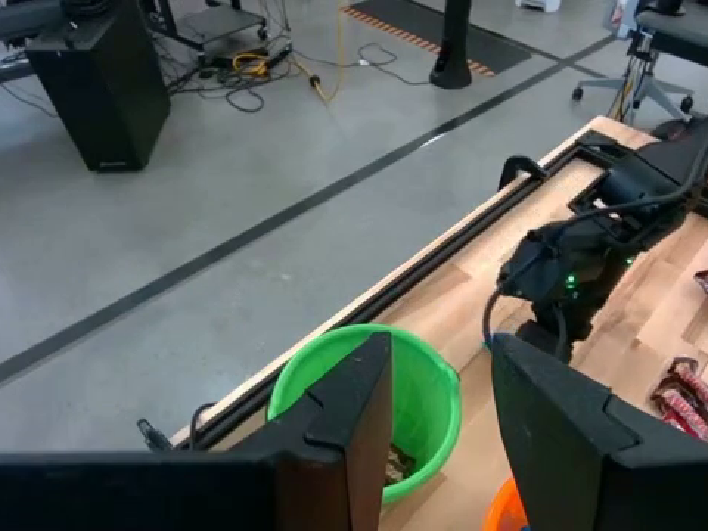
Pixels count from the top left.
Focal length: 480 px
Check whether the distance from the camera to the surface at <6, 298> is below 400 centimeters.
Yes
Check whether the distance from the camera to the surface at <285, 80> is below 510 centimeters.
Yes
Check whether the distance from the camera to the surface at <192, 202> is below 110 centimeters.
No
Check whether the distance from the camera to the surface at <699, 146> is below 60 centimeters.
Yes
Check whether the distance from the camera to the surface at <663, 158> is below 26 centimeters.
No
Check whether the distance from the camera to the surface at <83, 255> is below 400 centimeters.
Yes
